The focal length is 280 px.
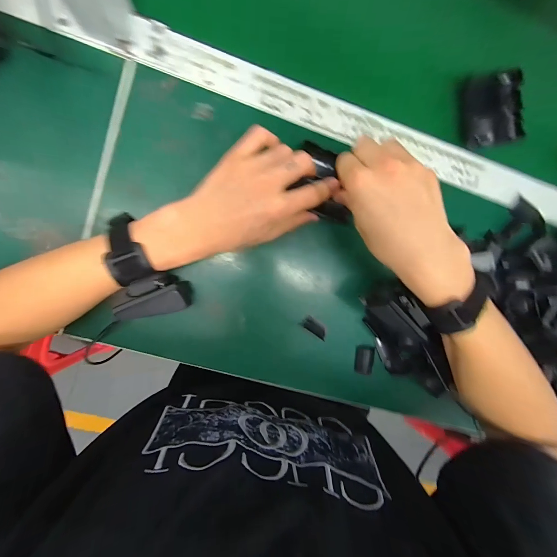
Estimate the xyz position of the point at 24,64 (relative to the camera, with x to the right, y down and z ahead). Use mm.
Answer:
(-246, -208, 271)

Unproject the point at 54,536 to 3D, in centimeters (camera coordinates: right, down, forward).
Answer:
(-12.9, 14.9, 16.1)

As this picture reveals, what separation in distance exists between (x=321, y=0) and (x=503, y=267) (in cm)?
43.9

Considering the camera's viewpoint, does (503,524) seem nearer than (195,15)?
Yes

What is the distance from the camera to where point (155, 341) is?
0.323 metres

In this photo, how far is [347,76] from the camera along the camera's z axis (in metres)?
0.436

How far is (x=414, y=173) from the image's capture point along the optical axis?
231mm

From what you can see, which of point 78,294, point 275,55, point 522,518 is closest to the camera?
point 522,518

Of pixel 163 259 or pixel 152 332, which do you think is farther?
pixel 152 332

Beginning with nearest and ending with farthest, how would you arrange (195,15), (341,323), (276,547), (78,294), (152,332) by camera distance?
1. (276,547)
2. (78,294)
3. (152,332)
4. (341,323)
5. (195,15)

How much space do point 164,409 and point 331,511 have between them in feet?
0.588

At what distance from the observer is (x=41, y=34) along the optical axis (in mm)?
261

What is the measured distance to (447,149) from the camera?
1.094 feet

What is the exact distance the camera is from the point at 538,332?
33.1 centimetres

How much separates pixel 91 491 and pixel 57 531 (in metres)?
0.025

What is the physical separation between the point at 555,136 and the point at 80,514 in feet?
2.114

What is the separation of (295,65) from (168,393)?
522 millimetres

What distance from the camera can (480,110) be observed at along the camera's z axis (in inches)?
12.79

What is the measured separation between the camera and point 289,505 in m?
0.209

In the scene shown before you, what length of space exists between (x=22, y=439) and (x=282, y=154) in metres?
0.294

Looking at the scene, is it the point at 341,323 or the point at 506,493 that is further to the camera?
the point at 341,323

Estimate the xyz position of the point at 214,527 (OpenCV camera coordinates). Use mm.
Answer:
(-42, 163, 183)

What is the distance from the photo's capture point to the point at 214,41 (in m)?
0.425
